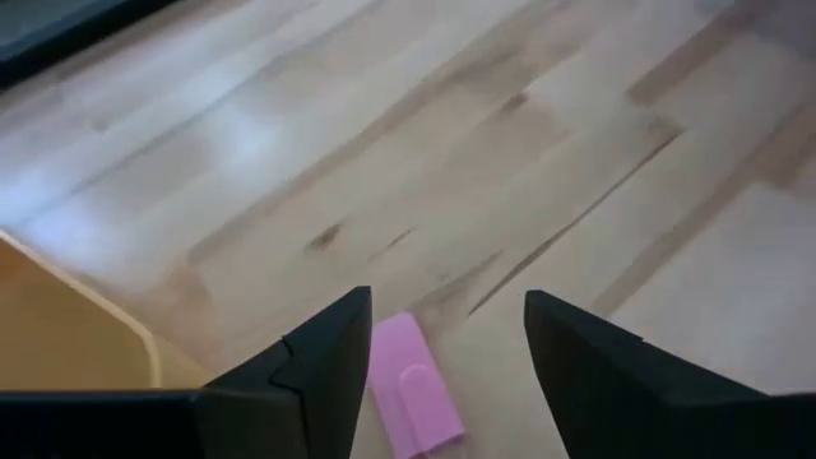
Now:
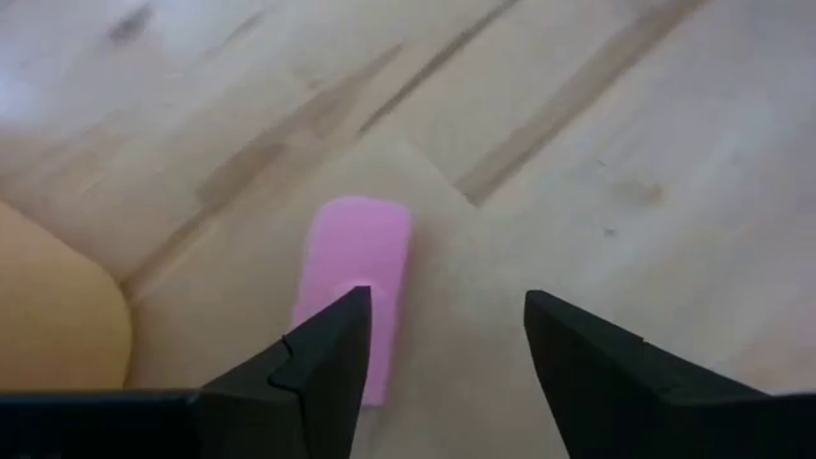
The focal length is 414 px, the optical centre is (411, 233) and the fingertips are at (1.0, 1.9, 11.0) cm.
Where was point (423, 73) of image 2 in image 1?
[516, 270]
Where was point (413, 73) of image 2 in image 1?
[509, 270]
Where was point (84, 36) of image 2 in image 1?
[298, 244]
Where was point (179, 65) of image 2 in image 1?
[354, 264]
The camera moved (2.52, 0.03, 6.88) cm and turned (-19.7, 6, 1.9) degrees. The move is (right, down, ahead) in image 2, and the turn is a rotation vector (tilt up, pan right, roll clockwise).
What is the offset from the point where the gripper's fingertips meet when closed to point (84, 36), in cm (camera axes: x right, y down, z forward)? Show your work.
In image 1: (298, 244)
Lens distortion: small
Corrected for the turn = (298, 244) rotated by (19.7, -6, -1.9) degrees = (240, 100)
Shift in x = 240 - 84 = 156 px
Pixels from centre = 240 - 411 = -171 px
Depth = (focal length · move right - pixels from centre · move ahead) / shift = (414 · 2.52 - (-171) · 6.88) / 156 = (1043.28 - (-1176.48)) / 156 = 2219.76 / 156 = 14.2 cm
Right of the camera ≈ -11.4 cm
Down from the camera ≈ -6.8 cm
Offset = (right, down, depth) - fingertips = (-11.4, -6.8, 14.2) - (1.0, 1.9, 11.0) = (-12.4, -8.7, 3.2) cm
Between the fingers? no
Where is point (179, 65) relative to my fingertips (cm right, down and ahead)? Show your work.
In image 1: (354, 264)
Lens distortion: small
Corrected for the turn = (354, 264) rotated by (19.7, -6, -1.9) degrees = (305, 121)
Shift in x = 305 - 179 = 126 px
Pixels from centre = 305 - 411 = -106 px
Depth = (focal length · move right - pixels from centre · move ahead) / shift = (414 · 2.52 - (-106) · 6.88) / 126 = (1043.28 - (-729.28)) / 126 = 1772.56 / 126 = 14.1 cm
Right of the camera ≈ -8.1 cm
Down from the camera ≈ -5.7 cm
Offset = (right, down, depth) - fingertips = (-8.1, -5.7, 14.1) - (1.0, 1.9, 11.0) = (-9.1, -7.6, 3.1) cm
Between the fingers? no
